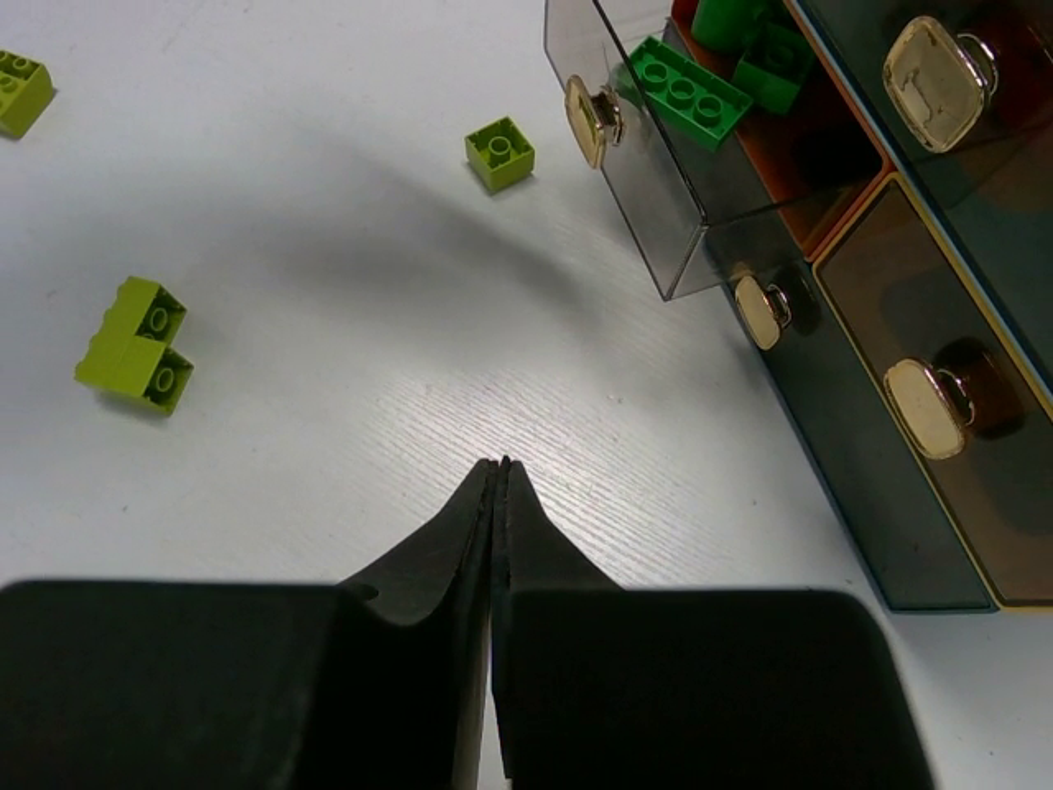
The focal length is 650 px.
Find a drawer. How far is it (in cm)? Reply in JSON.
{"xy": [971, 418], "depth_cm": 23.3}
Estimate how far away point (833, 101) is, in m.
0.325
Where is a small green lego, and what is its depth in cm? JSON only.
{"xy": [499, 152], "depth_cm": 39.3}
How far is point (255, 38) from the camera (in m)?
0.446
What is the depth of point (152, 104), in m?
0.427
